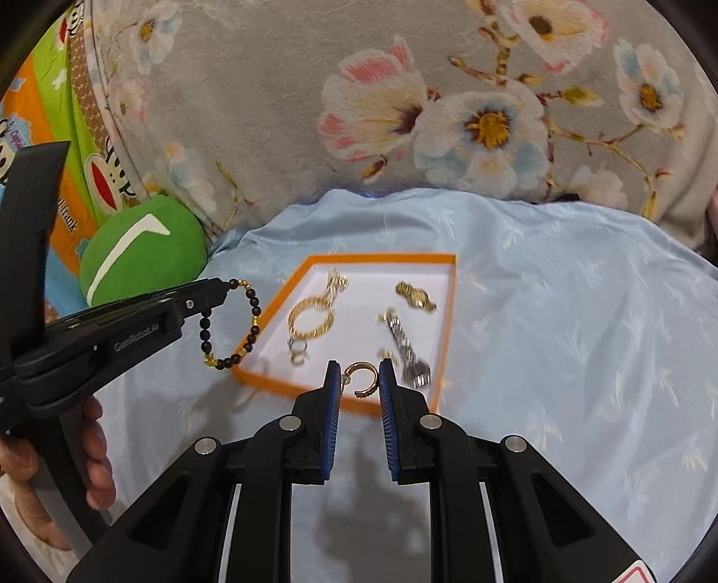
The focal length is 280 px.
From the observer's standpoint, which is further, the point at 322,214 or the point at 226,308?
the point at 322,214

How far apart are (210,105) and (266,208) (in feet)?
0.801

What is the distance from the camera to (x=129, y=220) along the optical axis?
46.7 centimetres

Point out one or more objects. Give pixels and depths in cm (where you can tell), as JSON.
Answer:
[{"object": "orange tray", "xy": [350, 406], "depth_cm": 21.6}, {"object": "gold chain bracelet", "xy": [311, 317]}, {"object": "gold hoop earring", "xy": [361, 379]}, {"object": "small gold watch", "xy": [415, 296], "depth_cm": 31.1}, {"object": "silver watch", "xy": [406, 348], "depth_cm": 25.9}]

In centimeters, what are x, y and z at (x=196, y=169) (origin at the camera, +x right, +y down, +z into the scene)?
(-34.1, -27.4, 45.6)

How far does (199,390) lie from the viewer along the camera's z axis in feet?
0.895

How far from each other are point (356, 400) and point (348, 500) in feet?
0.261

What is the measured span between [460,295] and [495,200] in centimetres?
17.7

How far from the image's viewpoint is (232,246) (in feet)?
1.906

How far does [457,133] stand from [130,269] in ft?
2.184

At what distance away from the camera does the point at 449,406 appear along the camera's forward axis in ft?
0.683

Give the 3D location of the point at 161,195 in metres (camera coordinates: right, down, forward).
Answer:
(-0.512, -0.273, 0.541)

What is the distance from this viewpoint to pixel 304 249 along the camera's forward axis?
0.445 metres

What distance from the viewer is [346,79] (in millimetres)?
301

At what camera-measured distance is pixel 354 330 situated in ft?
0.995

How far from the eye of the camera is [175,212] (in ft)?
1.719

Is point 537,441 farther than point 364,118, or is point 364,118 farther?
point 364,118

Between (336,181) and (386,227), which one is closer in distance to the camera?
(386,227)
